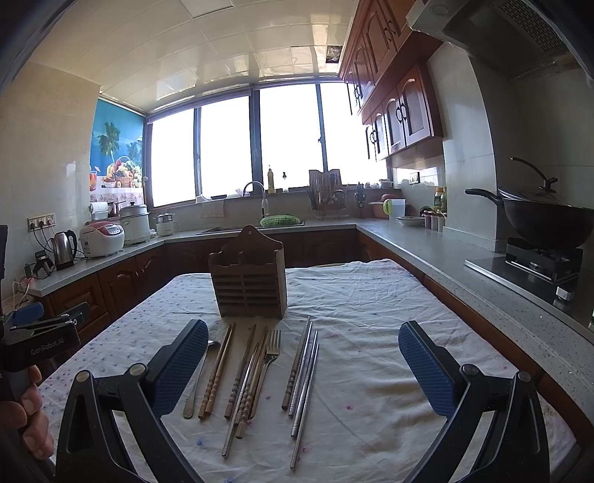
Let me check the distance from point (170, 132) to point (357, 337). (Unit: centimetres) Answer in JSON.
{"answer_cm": 273.9}
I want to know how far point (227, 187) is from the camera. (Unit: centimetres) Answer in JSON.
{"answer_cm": 216.3}
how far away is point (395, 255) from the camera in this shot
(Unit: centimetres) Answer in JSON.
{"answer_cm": 79.7}
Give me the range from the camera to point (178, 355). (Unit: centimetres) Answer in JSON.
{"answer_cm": 7.4}
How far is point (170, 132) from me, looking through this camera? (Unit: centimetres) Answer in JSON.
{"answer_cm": 200.2}
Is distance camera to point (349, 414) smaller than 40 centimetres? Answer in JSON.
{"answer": true}
